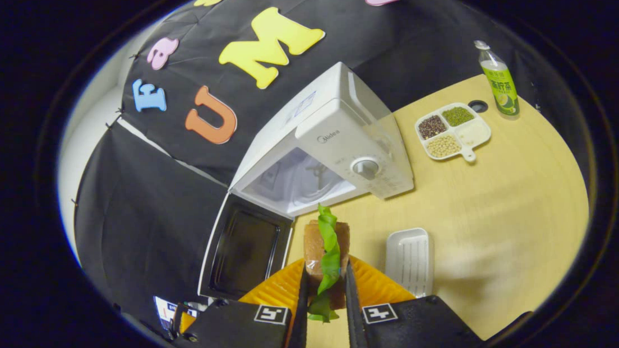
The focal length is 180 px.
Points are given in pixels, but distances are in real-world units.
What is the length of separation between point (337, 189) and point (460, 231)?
302mm

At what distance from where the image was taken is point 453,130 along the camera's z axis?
281mm

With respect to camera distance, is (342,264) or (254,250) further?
(254,250)

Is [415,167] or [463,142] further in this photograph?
[415,167]

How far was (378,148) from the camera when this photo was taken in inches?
9.51

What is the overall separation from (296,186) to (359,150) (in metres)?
0.365

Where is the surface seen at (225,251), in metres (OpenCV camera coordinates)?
(-0.234, 0.230, 0.405)

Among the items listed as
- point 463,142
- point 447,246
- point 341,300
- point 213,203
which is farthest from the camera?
point 213,203

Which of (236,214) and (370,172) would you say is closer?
(370,172)

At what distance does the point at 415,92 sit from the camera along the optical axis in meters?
0.490

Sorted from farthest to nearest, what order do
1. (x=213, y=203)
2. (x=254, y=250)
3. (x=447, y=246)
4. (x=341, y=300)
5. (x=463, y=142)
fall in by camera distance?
(x=213, y=203)
(x=254, y=250)
(x=463, y=142)
(x=447, y=246)
(x=341, y=300)

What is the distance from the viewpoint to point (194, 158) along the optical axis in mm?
1044

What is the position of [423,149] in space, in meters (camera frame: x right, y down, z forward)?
(0.252, -0.067, 0.342)

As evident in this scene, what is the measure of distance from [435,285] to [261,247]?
0.455 meters

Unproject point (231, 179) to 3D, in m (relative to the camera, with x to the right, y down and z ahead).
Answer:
(-0.528, 0.034, 1.139)

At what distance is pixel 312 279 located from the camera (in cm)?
10.5

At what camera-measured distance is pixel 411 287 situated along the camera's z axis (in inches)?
7.72

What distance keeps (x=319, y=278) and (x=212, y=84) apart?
2.825 feet

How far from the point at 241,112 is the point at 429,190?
2.551 feet

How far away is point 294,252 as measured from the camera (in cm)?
50.2

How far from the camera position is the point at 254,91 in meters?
0.635

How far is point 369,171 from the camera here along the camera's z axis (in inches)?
10.59

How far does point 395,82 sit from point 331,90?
41.7 cm
